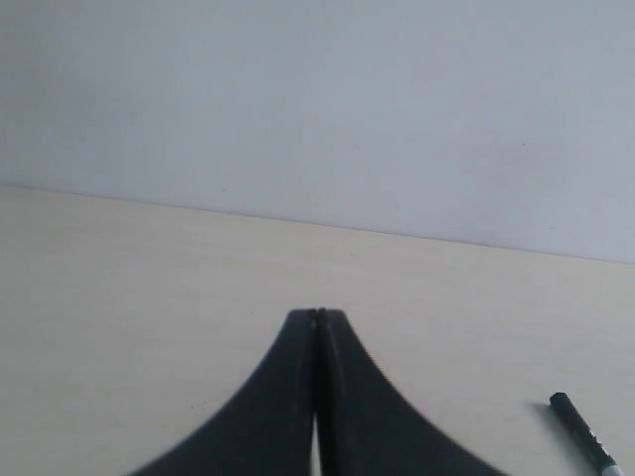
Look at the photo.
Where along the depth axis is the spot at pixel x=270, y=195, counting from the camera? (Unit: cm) 71 centimetres
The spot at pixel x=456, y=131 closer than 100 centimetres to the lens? yes
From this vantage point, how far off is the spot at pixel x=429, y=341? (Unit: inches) 20 inches
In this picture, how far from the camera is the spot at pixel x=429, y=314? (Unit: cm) 55 centimetres
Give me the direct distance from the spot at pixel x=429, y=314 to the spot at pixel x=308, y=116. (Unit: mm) 299 millimetres
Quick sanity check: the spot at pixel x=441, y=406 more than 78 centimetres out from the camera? no
